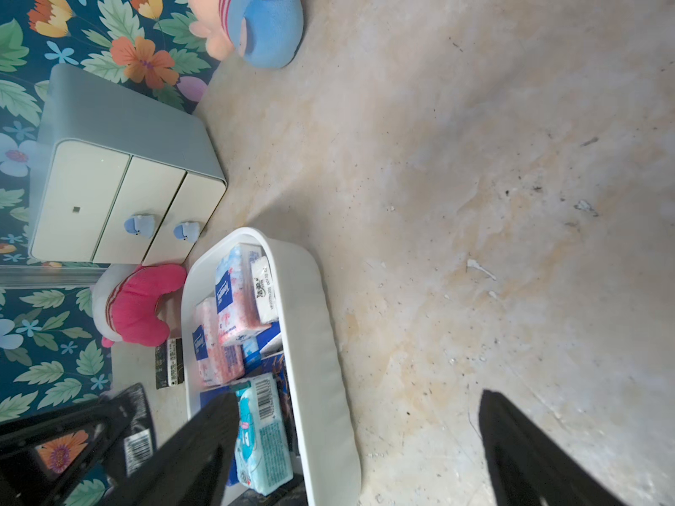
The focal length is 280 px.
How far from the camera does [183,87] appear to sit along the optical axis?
477 mm

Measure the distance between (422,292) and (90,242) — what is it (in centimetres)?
40.6

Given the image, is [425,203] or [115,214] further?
[115,214]

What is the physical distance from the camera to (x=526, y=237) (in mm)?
169

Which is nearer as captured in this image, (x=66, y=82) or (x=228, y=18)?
(x=228, y=18)

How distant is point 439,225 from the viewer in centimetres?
20.3

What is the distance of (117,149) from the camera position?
29.7 cm

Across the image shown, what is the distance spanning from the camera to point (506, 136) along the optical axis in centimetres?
17.9

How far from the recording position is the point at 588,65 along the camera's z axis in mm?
155

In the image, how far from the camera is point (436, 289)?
20.2cm

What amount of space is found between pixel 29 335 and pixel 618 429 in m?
0.98

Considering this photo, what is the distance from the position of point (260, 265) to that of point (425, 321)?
13.3cm

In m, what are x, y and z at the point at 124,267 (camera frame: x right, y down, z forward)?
(-0.323, 0.020, 0.442)

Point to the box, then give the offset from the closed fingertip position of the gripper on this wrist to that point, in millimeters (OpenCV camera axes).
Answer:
[317,350], offset (-19, 27, 142)

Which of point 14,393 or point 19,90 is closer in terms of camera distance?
point 19,90

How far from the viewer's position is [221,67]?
1.404ft

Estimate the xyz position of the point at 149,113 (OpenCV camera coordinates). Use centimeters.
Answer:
(-23.9, -16.6, 36.6)

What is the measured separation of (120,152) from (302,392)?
289 millimetres
